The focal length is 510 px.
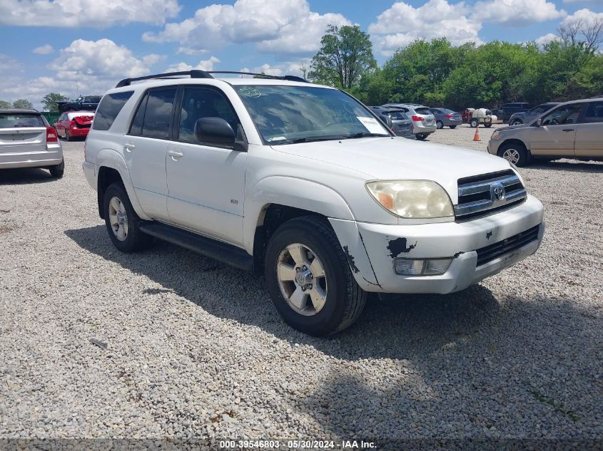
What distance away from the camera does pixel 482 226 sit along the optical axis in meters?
3.39

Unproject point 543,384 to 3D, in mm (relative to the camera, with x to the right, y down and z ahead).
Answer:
(1460, 960, 3100)

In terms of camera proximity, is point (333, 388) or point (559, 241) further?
point (559, 241)

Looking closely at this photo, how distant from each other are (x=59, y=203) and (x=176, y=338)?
6.68 metres

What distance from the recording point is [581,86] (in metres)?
44.2

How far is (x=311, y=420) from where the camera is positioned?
111 inches

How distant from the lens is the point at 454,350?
354cm

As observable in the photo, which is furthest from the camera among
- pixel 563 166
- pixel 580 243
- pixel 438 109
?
pixel 438 109

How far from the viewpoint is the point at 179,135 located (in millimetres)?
4816

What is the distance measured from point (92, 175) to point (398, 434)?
194 inches

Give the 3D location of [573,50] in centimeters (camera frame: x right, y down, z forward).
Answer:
(2513, -1616, 4747)

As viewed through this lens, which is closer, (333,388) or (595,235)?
(333,388)

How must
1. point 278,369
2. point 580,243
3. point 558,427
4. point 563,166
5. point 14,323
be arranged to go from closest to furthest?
point 558,427, point 278,369, point 14,323, point 580,243, point 563,166

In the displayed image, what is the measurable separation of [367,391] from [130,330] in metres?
1.92

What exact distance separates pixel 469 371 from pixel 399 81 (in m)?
68.8

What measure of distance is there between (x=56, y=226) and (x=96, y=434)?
18.1 feet

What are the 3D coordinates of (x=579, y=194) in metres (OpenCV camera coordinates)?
(4.93, -0.56, 9.10)

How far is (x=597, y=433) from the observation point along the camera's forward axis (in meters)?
2.65

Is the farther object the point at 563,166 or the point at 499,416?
the point at 563,166

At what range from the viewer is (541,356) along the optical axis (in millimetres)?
3422

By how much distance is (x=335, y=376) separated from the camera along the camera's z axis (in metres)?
3.25

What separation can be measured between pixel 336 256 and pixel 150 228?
8.73 ft

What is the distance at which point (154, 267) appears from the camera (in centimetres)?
545
